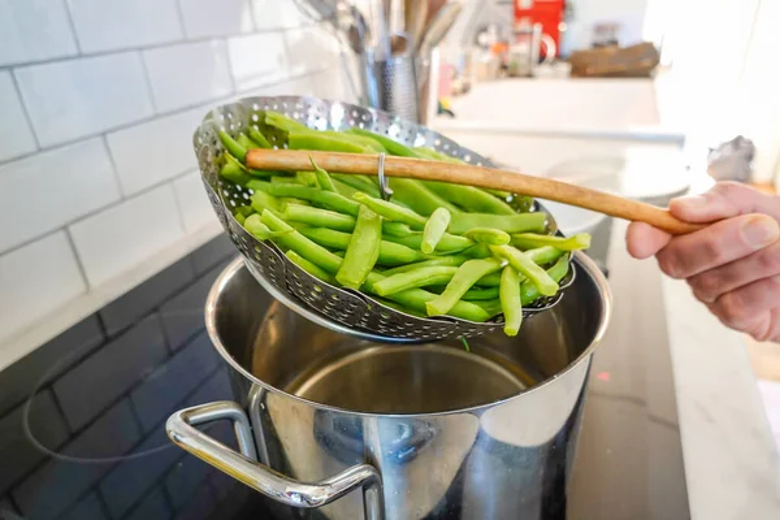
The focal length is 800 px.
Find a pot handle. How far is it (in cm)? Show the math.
Location: (264, 473)
Endpoints: (168, 421), (384, 510)
Span in pixels = sqrt((384 - 168)^2 + (510 - 421)^2) = 234 px
Real span ≈ 10.6 cm
Distance = focal length * real span / span in pixels = 800 * 10.6 / 234 = 36.2 cm
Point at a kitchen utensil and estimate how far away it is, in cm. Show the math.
Location: (473, 180)
Endpoints: (255, 148), (700, 226)
Span in pixels = sqrt((700 - 255)^2 + (226 - 148)^2) = 452 px
Real span ≈ 26.2 cm
Distance = focal length * real span / span in pixels = 800 * 26.2 / 452 = 46.4 cm
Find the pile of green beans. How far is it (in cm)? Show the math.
Location: (399, 229)
Endpoints: (220, 167), (558, 284)
Span in pixels = sqrt((558 - 220)^2 + (284 - 167)^2) = 358 px
Real span ≈ 19.9 cm
Distance = focal length * real span / span in pixels = 800 * 19.9 / 358 = 44.5 cm
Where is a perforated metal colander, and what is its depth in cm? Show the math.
Location: (290, 273)
Endpoints: (209, 112), (475, 336)
Span in pixels = sqrt((475 - 209)^2 + (336 - 112)^2) = 348 px
Real span ≈ 19.2 cm
Distance = focal length * real span / span in pixels = 800 * 19.2 / 348 = 44.1 cm
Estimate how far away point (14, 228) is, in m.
0.556
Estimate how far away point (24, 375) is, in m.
0.543
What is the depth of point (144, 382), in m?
0.534
